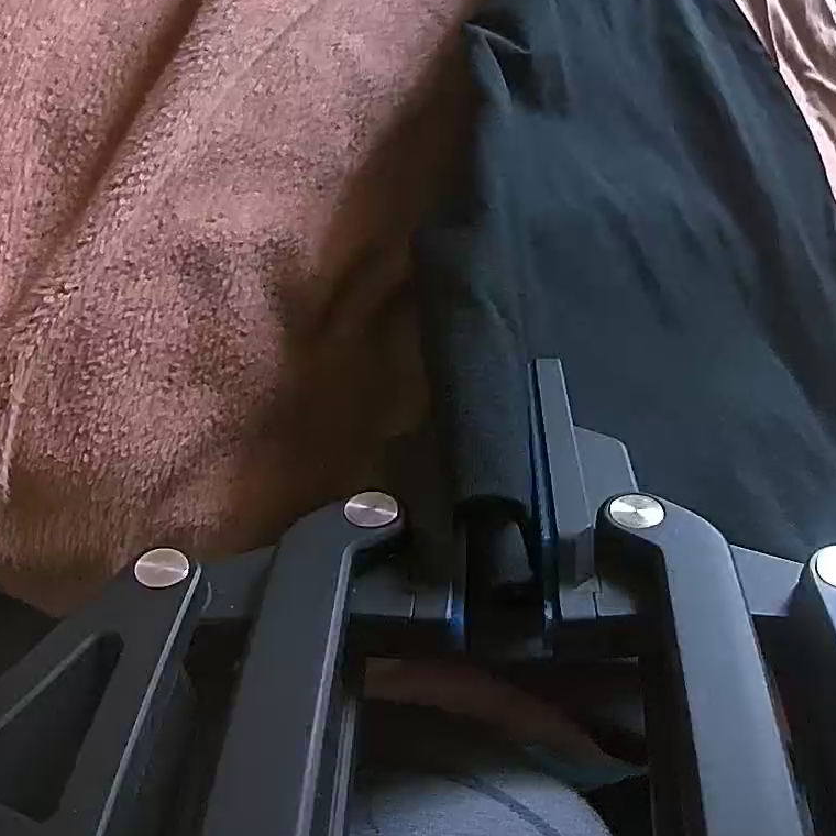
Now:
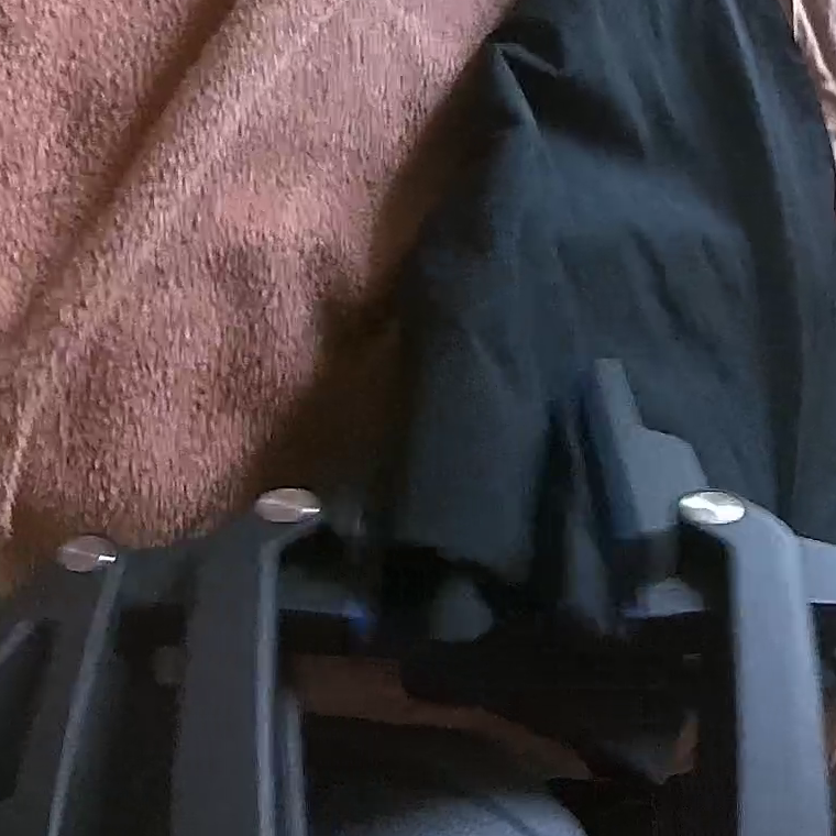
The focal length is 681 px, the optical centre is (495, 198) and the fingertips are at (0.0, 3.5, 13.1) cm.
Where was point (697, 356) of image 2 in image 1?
[687, 336]
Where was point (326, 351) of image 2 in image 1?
[285, 333]
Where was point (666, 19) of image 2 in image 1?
[619, 20]
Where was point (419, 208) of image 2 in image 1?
[370, 206]
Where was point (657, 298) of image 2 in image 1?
[638, 286]
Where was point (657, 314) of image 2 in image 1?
[638, 299]
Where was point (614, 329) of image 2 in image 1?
[593, 314]
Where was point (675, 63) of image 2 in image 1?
[633, 60]
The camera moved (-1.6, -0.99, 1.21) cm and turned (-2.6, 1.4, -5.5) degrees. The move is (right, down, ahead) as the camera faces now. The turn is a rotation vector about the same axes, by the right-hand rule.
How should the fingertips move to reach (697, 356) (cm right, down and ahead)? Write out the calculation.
Same point in image 1: (687, 336)
Lens distortion: too large to triangulate
Estimated depth ≈ 18.5 cm
Right of the camera ≈ 5.8 cm
Down from the camera ≈ 4.5 cm
From the fingertips = (right, down, depth) - fingertips = (5.8, 4.5, 18.5) - (0.0, 3.5, 13.1) = (5.8, 1.0, 5.4) cm
Between the fingers? no
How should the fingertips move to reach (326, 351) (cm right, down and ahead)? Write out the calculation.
Same point in image 1: (285, 333)
Lens distortion: small
Corrected for the turn = (285, 333) rotated by (2.6, -1.4, 5.5) degrees = (258, 281)
Parallax in y = 281 - 351 = -70 px
Pixels from centre = 281 - 198 = 83 px
Depth = (focal length · move down - pixels from centre · move ahead) / parallax = (681 · (-0.99) - 83 · 1.21) / (-70) = (-674.19 - 100.43) / (-70) = -774.62 / (-70) = 11.1 cm
Right of the camera ≈ -2.9 cm
Down from the camera ≈ 2.6 cm
From the fingertips = (right, down, depth) - fingertips = (-2.9, 2.6, 11.1) - (0.0, 3.5, 13.1) = (-2.9, -0.9, -2.0) cm
Between the fingers? maybe
